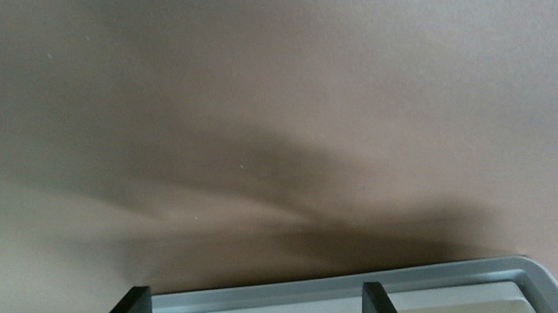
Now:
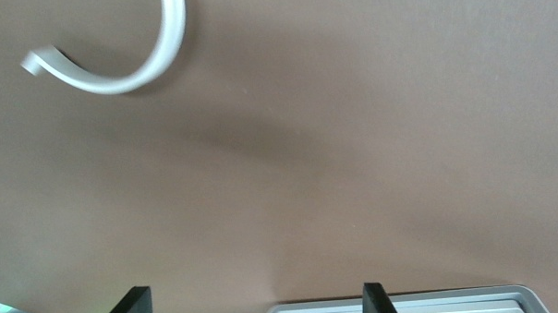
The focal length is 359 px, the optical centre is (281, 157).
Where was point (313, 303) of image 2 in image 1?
[187, 295]
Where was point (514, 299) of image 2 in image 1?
[512, 280]
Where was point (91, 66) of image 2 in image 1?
out of view
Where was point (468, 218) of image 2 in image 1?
[454, 146]
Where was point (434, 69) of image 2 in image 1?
out of view
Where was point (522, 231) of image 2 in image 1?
[545, 167]
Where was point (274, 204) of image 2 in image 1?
[79, 128]
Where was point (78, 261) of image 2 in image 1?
out of view
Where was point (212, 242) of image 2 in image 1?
out of view
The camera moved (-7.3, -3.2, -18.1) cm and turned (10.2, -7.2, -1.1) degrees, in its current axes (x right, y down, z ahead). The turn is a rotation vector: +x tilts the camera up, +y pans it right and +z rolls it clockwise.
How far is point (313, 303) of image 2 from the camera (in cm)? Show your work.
In image 1: (187, 295)
Lens distortion: small
Corrected for the turn = (187, 295) rotated by (-10.2, 7.2, 1.1) degrees = (224, 368)
Disparity in x = 224 - 313 = -89 px
Pixels from centre = 224 - 281 = -57 px
Depth = (focal length · move right - pixels from centre · move ahead) / disparity = (359 · (-7.3) - (-57) · (-18.1)) / (-89) = (-2620.7 - 1031.7) / (-89) = -3652.4 / (-89) = 41.0 cm
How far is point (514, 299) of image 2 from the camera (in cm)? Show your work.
In image 1: (512, 280)
Lens distortion: small
Corrected for the turn = (512, 280) rotated by (-10.2, 7.2, 1.1) degrees = (604, 381)
Disparity in x = 604 - 514 = 90 px
Pixels from centre = 604 - 281 = 323 px
Depth = (focal length · move right - pixels from centre · move ahead) / disparity = (359 · (-7.3) - 323 · (-18.1)) / 90 = (-2620.7 - (-5846.3)) / 90 = 3225.6 / 90 = 35.8 cm
